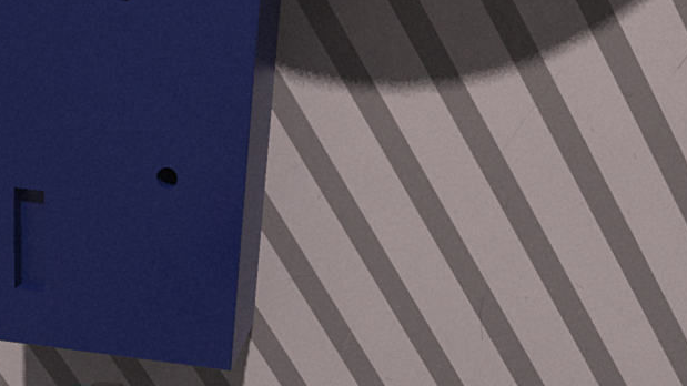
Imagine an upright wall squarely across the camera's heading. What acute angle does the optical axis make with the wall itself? 12°
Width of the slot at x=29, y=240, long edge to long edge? 1 centimeter
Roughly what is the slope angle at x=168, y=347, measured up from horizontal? 0°
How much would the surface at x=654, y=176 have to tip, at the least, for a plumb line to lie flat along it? 90°
